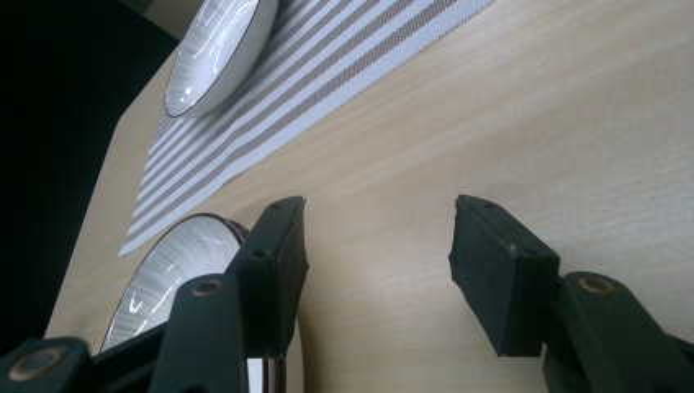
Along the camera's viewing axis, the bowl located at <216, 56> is 37.7 centimetres out.
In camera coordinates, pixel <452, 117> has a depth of 15.6 centimetres.
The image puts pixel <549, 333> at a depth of 6.9 centimetres.
